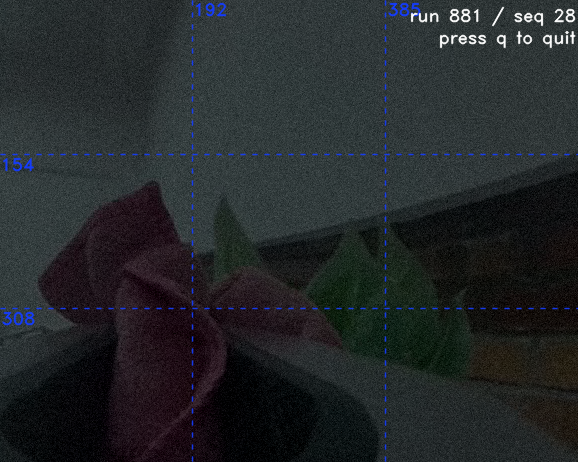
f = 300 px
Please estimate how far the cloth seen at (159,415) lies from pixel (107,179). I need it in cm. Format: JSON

{"result_cm": 255.9}

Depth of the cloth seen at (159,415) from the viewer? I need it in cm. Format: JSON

{"result_cm": 8.0}

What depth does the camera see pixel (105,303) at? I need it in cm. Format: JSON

{"result_cm": 9.3}

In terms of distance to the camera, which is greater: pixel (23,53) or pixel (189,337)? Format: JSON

{"result": "pixel (23,53)"}

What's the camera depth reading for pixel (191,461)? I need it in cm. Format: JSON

{"result_cm": 7.9}

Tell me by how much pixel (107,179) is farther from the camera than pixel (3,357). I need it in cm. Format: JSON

{"result_cm": 209.7}

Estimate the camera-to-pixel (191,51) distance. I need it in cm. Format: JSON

{"result_cm": 106.9}

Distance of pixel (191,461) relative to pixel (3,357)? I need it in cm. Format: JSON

{"result_cm": 6.2}

